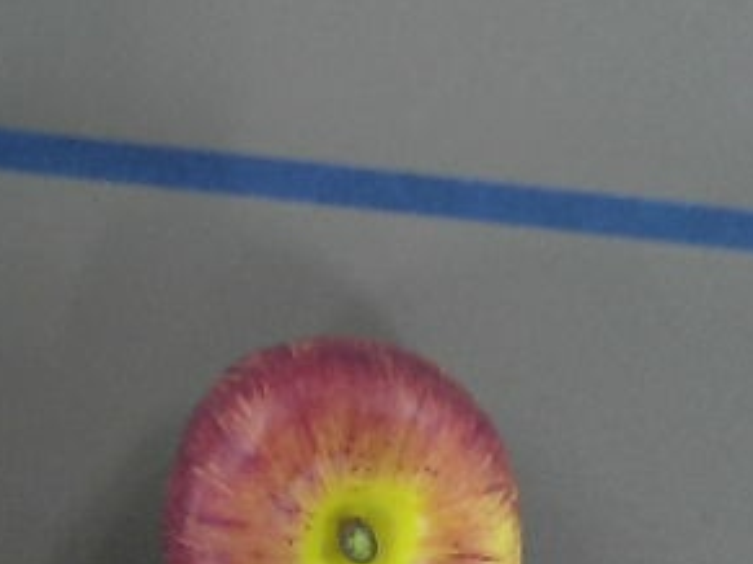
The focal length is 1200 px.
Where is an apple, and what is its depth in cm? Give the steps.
Pixel: (345, 503)
Edges: (167, 503), (519, 517)
Size in the image = √((519 − 167)² + (517 − 503)²) = 352 px
Real size ≈ 6.4 cm
Depth = focal length × real size / size in the image = 1200 × 6.4 / 352 = 21.8 cm
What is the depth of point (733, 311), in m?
0.284
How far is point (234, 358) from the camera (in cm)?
27.8
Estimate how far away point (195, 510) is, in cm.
21.6
